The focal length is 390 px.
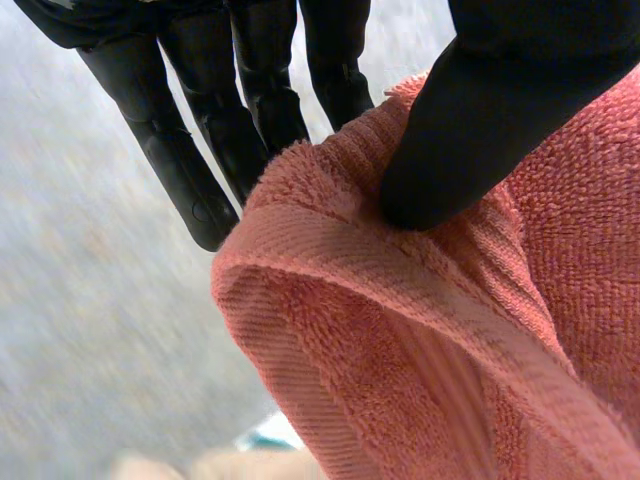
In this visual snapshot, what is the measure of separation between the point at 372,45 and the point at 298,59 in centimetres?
17.1

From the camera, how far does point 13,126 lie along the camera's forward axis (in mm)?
592

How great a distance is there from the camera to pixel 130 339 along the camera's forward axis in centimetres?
62.9

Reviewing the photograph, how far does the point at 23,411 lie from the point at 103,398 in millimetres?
105

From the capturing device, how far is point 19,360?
1.895 feet

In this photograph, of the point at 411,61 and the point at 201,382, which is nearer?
the point at 201,382

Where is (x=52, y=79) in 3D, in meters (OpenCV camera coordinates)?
(-0.423, -0.258, 0.612)

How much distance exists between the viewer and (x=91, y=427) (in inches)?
23.76

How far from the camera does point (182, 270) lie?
26.06 inches

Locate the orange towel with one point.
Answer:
(420, 331)

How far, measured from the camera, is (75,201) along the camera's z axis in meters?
0.614

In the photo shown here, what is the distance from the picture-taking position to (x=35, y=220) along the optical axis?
0.594 m

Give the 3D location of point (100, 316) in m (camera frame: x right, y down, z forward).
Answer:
(-0.349, 0.116, 0.616)

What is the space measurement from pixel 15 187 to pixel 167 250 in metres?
0.237

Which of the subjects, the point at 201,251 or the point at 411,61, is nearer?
the point at 201,251

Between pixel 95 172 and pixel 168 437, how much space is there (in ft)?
1.467

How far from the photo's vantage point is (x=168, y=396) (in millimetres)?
643
